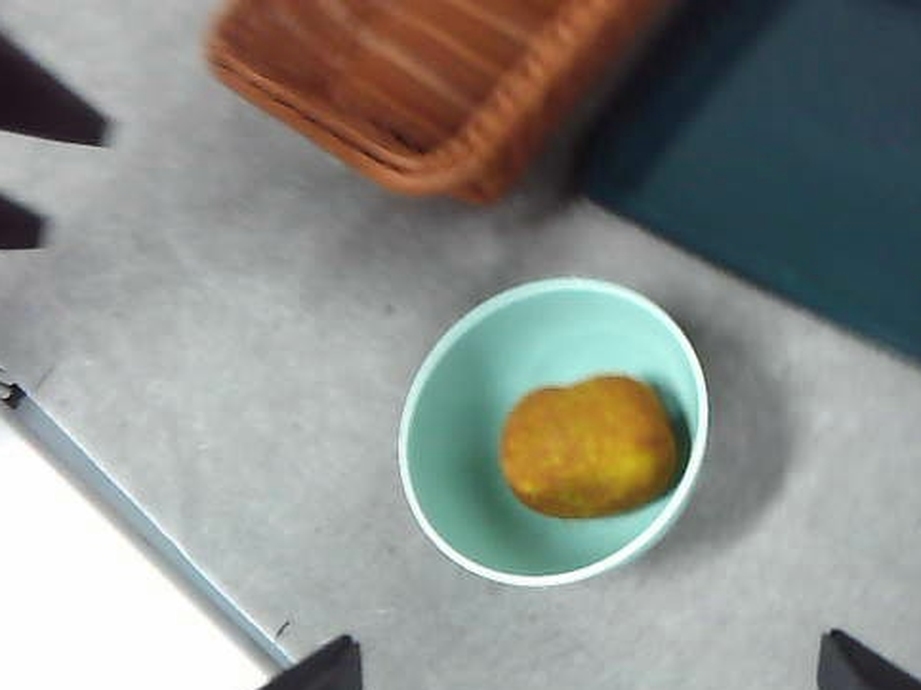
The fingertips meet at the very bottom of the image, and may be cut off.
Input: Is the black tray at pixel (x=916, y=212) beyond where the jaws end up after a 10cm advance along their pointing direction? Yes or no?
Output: yes
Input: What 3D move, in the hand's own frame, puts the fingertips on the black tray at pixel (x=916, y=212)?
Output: 13.3cm to the right, then 3.7cm up, then 26.1cm forward
